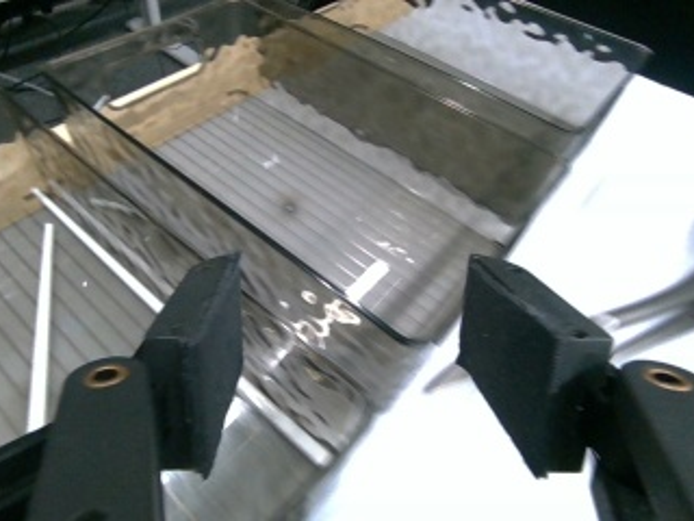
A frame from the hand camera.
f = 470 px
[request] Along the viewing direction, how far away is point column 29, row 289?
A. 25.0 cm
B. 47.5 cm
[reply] A
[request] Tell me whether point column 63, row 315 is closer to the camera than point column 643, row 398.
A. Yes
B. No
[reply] B
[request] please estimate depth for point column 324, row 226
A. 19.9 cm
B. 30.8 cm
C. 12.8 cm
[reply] B
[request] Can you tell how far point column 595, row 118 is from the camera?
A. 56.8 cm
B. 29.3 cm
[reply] B
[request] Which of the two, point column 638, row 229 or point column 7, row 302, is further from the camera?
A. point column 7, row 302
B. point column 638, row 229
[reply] B
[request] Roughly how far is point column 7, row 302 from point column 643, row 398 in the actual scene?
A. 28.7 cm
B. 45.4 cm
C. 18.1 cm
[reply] A
